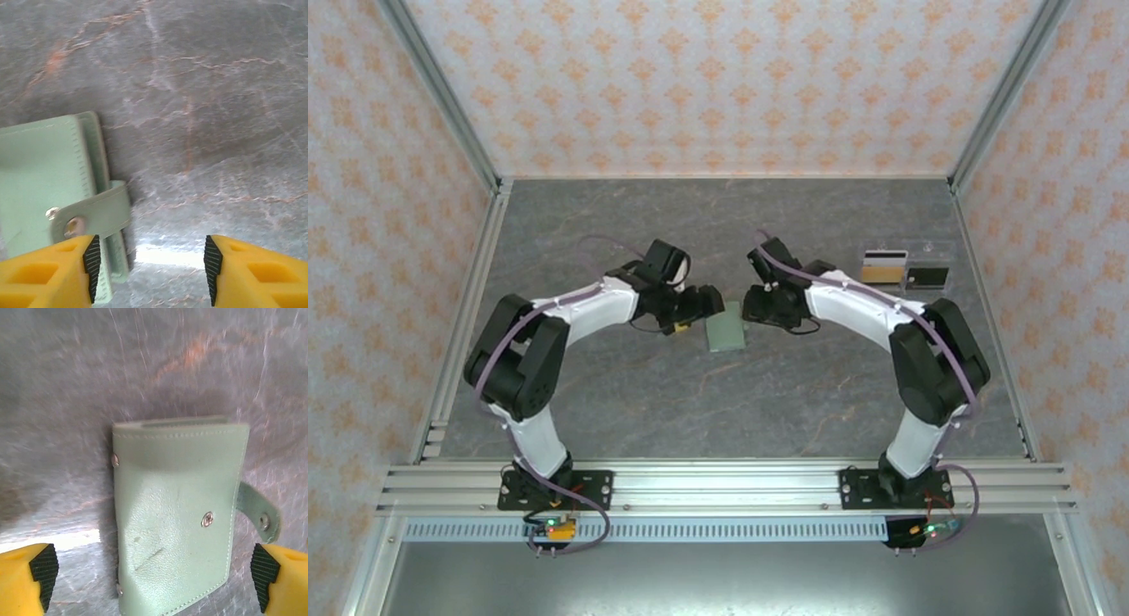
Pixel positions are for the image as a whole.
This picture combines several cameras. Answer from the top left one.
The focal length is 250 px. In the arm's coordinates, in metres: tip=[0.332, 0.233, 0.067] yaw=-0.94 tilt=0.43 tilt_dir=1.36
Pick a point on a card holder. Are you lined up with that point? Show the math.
Card holder: at (40, 180)
Spot straight below the gripper: (178, 202)
Offset right in the image: about -0.076 m
Offset up in the image: about 0.012 m
Image right, in the arm's axes = (cos(yaw), sin(yaw)) = (cos(-0.94), sin(-0.94)) = (0.590, -0.808)
Image up, in the arm's axes = (-sin(yaw), cos(yaw)) = (0.808, 0.590)
Move = offset right * image right + offset up * image up = -0.076 * (0.590, -0.808) + 0.012 * (0.808, 0.590) = (-0.035, 0.068) m
Target = tip + move = (0.332, 0.233) + (-0.035, 0.068) = (0.297, 0.301) m
Distance to move = sqrt((-0.035)^2 + 0.068^2) = 0.076 m
Lined up (within 0.02 m)? 0.076 >= 0.02, so no
